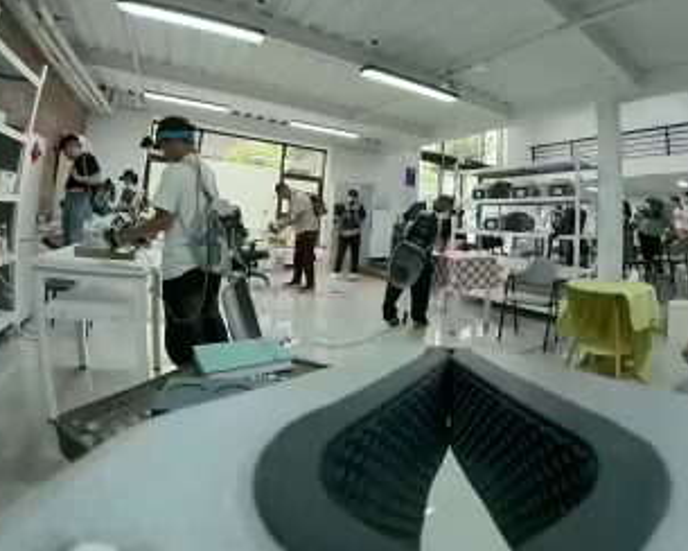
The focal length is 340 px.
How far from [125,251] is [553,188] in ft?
13.401

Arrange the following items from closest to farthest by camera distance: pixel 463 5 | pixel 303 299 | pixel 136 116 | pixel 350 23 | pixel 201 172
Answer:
1. pixel 201 172
2. pixel 463 5
3. pixel 350 23
4. pixel 303 299
5. pixel 136 116

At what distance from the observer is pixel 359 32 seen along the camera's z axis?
2.801 meters

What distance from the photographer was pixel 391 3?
7.330ft

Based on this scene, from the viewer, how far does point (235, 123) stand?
508.9 cm

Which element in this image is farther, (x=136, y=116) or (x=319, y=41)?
(x=136, y=116)

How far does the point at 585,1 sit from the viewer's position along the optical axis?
157.3 cm

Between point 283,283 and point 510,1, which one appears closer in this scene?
point 510,1

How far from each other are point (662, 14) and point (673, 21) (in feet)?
0.518

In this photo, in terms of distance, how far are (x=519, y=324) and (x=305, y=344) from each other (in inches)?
88.30

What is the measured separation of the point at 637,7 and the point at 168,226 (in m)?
3.551

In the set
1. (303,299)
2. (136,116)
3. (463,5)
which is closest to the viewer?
(463,5)

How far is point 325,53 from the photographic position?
2963 mm

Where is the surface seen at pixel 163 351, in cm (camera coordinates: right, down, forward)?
(-139.2, 61.5, 270.1)

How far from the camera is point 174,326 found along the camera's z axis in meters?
1.862

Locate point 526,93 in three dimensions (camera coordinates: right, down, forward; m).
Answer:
(2.326, -2.326, 3.548)

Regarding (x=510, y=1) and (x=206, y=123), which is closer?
(x=510, y=1)

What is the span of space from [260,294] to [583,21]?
4749mm

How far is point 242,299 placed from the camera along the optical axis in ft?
6.004

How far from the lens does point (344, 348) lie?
3.028m

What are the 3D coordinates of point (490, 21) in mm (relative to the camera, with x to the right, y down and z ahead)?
(1175, -2160, 2185)

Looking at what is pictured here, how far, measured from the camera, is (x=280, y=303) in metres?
4.472

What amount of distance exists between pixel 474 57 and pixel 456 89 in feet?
2.654
